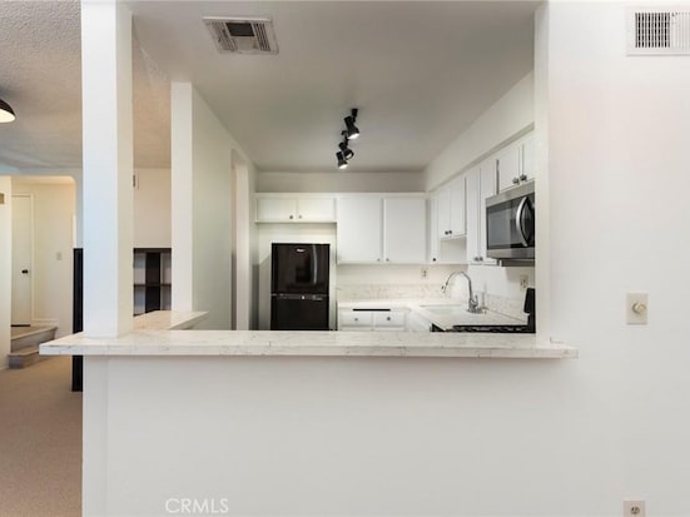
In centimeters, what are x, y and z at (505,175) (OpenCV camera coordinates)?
(109, -57, 253)

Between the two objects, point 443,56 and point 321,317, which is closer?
point 443,56

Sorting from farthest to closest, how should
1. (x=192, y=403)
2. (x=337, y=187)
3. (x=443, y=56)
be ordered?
(x=337, y=187) > (x=443, y=56) > (x=192, y=403)

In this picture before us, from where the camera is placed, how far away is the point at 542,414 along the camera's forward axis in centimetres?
146

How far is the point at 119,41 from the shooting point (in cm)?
142

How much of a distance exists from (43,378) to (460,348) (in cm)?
482

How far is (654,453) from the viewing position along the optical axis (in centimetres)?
149

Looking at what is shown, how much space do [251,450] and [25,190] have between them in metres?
6.83

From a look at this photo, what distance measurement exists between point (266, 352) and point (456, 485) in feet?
3.02

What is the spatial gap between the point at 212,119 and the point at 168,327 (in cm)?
162

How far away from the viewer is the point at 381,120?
9.40ft

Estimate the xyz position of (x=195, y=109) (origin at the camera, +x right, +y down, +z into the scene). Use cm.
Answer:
(-94, -94, 223)

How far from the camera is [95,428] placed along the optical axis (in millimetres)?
1384

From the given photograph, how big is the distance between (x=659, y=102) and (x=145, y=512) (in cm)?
263

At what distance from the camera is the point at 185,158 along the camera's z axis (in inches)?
83.2

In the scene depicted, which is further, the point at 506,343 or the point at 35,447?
the point at 35,447

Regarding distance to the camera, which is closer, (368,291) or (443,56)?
(443,56)

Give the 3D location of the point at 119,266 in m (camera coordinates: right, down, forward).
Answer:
(-0.92, 0.03, 1.42)

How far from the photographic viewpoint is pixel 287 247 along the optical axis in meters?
4.09

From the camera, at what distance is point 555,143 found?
1.49 m

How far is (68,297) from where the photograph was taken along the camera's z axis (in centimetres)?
582

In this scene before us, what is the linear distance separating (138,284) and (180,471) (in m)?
3.58

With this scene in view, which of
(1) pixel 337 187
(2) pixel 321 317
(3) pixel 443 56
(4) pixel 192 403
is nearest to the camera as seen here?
(4) pixel 192 403
